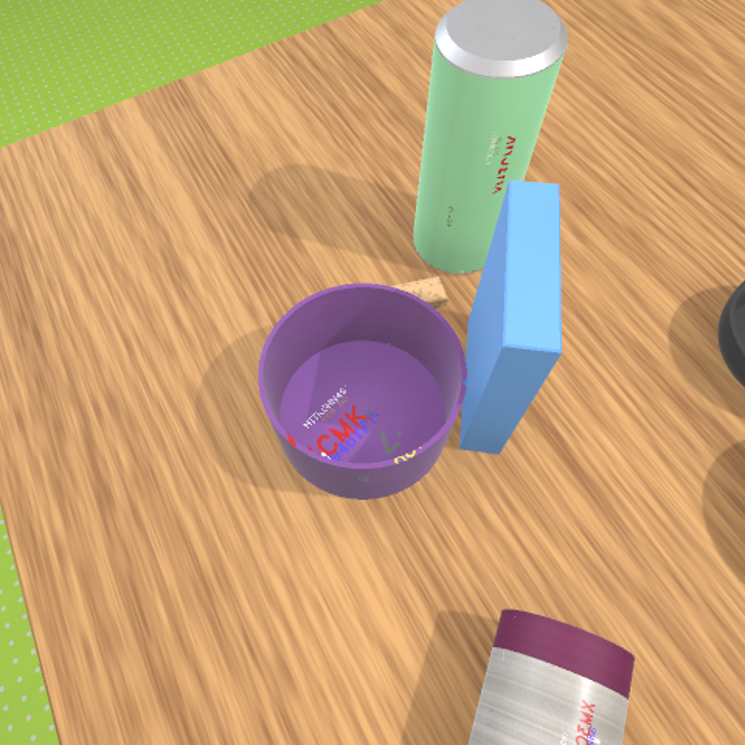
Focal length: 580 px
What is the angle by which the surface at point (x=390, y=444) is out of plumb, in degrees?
90
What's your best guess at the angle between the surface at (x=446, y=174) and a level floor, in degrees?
90
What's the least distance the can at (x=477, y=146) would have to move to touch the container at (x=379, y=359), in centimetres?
5
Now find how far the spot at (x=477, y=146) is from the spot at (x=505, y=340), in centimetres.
11
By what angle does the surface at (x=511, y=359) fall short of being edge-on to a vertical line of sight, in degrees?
0
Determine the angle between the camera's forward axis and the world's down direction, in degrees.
27
